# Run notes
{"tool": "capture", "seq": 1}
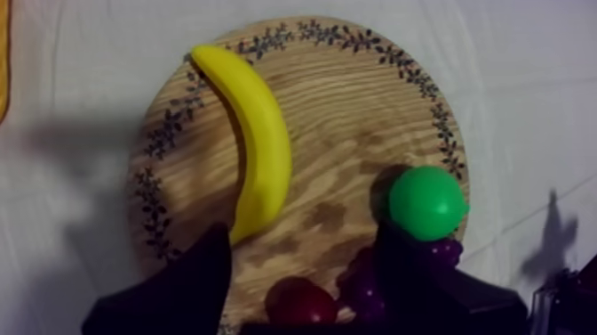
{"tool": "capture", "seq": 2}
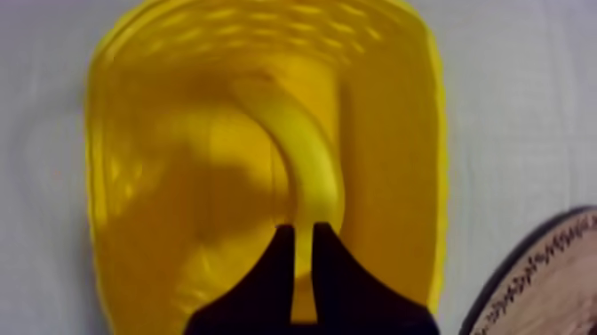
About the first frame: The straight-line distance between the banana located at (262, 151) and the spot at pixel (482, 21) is 14 inches.
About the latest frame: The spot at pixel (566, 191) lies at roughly 11 inches from the camera.
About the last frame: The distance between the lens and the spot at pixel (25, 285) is 10 inches.
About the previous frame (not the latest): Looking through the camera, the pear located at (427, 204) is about 11 inches away.
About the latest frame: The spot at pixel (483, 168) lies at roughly 11 inches from the camera.
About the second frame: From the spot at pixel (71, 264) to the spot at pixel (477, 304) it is 15 inches.
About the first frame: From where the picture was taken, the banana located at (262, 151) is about 10 inches away.
